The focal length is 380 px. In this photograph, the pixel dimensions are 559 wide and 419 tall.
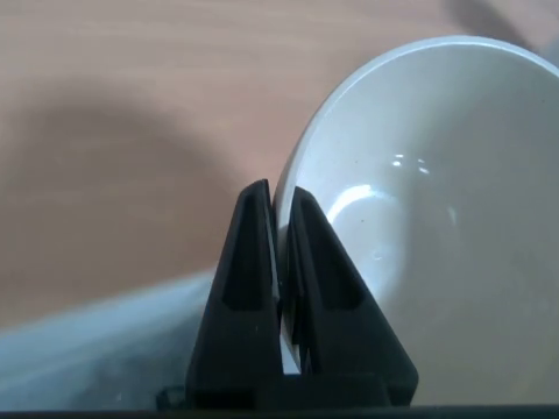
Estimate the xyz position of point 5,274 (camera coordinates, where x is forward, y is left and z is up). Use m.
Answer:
(0.182, 0.140, -0.033)

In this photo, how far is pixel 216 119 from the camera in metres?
0.282

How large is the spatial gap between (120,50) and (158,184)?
0.107 m

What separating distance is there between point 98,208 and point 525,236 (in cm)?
22.2

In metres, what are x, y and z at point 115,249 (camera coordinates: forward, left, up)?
(0.213, 0.095, -0.023)

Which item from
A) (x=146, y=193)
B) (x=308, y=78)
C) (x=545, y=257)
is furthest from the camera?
(x=308, y=78)

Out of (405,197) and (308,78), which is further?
(308,78)

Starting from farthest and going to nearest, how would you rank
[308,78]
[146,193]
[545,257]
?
[308,78], [146,193], [545,257]

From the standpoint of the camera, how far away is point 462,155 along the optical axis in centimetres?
18.3

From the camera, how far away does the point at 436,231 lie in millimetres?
194

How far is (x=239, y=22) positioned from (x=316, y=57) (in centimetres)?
7.7

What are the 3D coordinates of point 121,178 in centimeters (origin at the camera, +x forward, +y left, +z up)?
(23.1, 9.9, 1.9)

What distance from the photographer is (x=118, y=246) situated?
21.5cm

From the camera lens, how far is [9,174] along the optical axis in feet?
0.662

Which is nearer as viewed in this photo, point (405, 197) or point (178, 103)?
point (405, 197)

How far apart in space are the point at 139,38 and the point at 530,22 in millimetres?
598

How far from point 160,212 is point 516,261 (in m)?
0.192

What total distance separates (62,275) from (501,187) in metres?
0.224

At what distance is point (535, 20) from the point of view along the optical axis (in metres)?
0.607

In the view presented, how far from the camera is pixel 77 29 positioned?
25.4cm

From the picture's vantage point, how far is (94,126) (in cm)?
23.6

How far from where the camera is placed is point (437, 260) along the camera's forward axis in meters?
0.194

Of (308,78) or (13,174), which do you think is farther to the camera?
(308,78)
